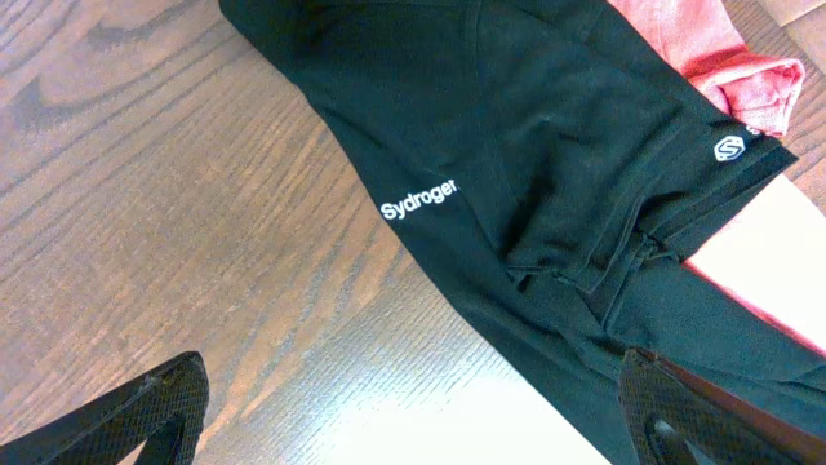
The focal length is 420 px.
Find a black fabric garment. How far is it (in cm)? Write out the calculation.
Location: (529, 137)
Endpoints: (446, 296), (670, 69)
Apparent span = √((670 - 446)² + (296 - 69)²) = 319 px
Real span ≈ 22.2 cm
Depth = focal length · real span / apparent span = 420 · 22.2 / 319 = 29.2 cm
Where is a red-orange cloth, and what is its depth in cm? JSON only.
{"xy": [750, 83], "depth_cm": 28.8}
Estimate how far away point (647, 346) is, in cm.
29.2
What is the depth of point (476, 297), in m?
0.303
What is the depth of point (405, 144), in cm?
30.1
